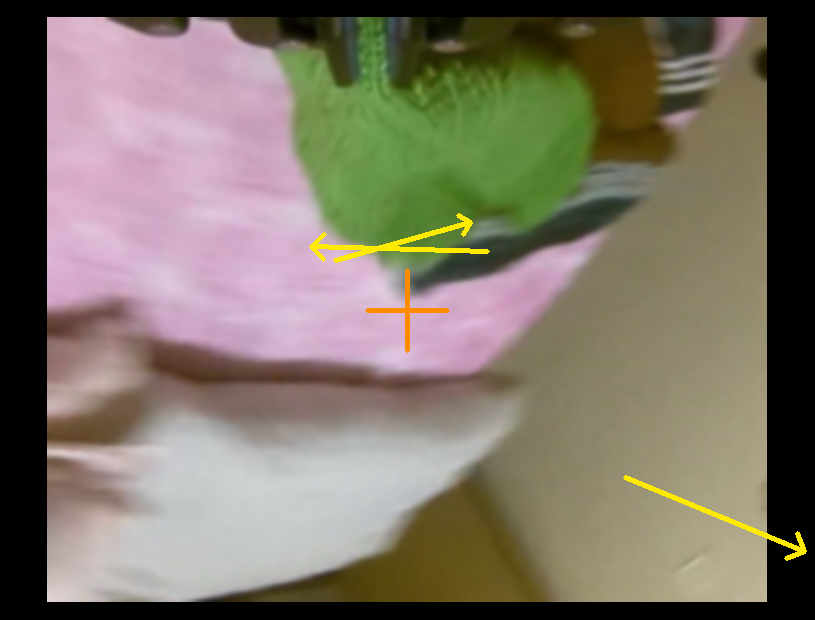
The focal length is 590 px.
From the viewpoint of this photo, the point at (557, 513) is 1.678 meters away.
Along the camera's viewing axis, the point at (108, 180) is 0.481 meters out.
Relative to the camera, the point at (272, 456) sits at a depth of 0.703 meters.
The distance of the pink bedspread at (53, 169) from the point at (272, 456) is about 0.421 meters.
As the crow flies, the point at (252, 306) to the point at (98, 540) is 0.321 meters.
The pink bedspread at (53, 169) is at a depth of 0.449 meters.
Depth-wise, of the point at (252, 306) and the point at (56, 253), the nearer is the point at (56, 253).
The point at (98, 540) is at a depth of 0.514 meters.
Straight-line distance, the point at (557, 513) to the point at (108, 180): 1.579 meters.
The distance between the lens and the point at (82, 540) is 0.495 meters.
